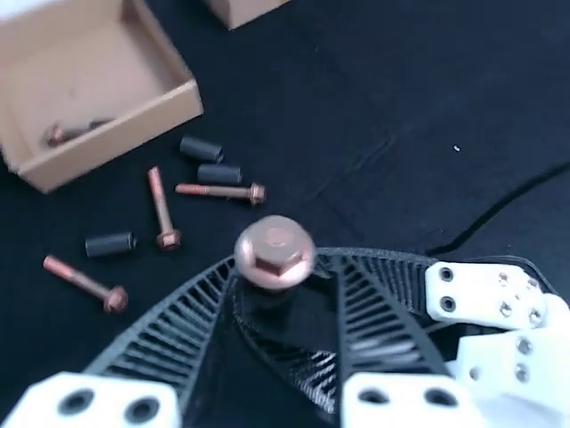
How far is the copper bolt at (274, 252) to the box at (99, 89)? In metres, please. 0.347
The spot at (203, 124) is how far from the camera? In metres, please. 0.386
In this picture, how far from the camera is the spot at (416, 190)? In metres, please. 0.351
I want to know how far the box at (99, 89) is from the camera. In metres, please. 0.389
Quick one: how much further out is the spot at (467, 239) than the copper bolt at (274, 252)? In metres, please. 0.210
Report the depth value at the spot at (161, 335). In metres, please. 0.095
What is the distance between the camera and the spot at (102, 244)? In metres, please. 0.328
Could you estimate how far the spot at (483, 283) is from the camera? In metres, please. 0.135
